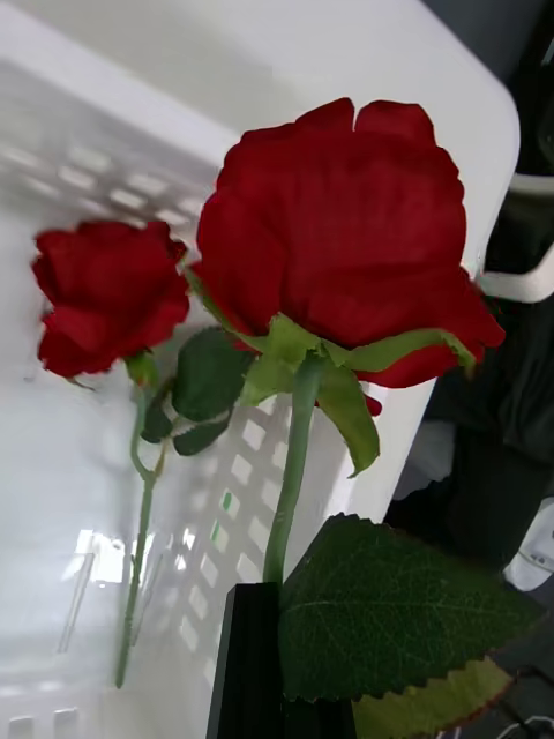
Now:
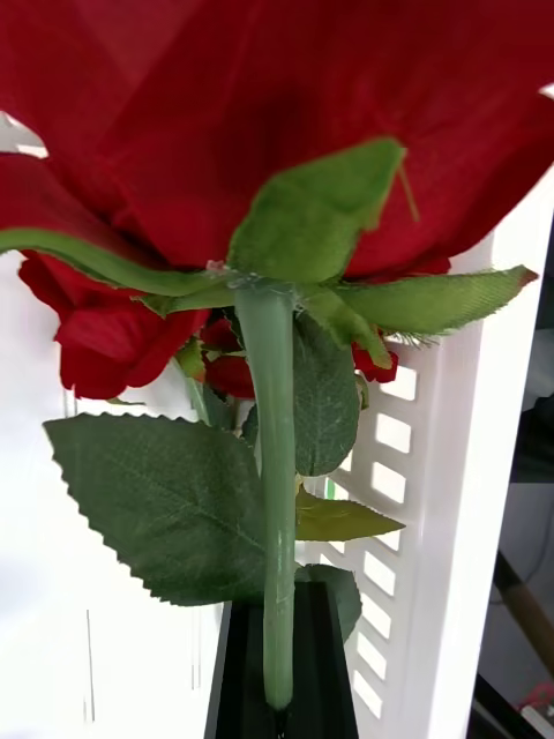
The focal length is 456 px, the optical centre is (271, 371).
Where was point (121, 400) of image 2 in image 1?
[77, 381]
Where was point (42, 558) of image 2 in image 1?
out of view
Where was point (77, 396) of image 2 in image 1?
[45, 368]
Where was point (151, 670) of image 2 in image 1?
[28, 624]
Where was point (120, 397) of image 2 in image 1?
[76, 379]
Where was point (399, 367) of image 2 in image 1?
hidden
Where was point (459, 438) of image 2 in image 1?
[331, 471]
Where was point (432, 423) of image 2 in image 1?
[315, 456]
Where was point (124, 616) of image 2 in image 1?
[20, 566]
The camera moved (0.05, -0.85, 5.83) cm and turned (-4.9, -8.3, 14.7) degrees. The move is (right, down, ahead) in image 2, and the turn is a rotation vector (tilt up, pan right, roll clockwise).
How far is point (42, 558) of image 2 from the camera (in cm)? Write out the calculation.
Match in image 1: out of view, so can't triangulate
Estimated depth ≈ 22.6 cm
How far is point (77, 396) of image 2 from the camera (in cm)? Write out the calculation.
Match in image 1: (45, 368)
Lens distortion: small
Without the rotation = (45, 368) rotated by (4.9, 8.3, -14.7) degrees = (123, 377)
Shift in x = 123 - 77 = 46 px
Pixels from centre = 123 - 271 = -148 px
Depth = (focal length · move right - pixels from centre · move ahead) / shift = (456 · 0.05 - (-148) · 5.83) / 46 = (22.8 - (-862.84)) / 46 = 885.64 / 46 = 19.3 cm
